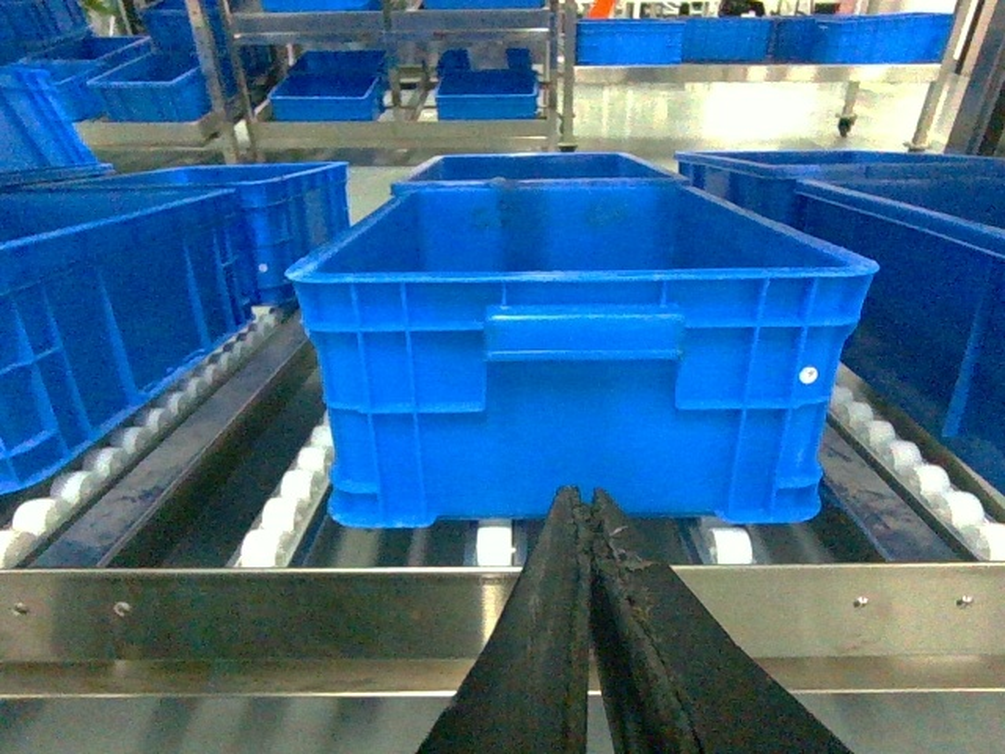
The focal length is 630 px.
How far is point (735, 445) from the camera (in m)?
0.370
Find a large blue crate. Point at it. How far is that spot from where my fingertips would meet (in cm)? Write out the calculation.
Where the fingertips would meet: at (570, 533), depth ≈ 10.1 cm
Large blue crate: at (522, 338), depth ≈ 32.4 cm
Forward = object depth - fingertip depth = 32.4 - 10.1 = 22.3 cm
Right of the fingertips ≈ -0.5 cm
Down from the fingertips ≈ -5.0 cm
Straight-line distance = √(forward² + right² + down²) = √(22.3² + (-0.5)² + (-5.0)²) = 22.9 cm
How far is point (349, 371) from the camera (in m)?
0.355
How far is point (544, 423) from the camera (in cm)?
36.3
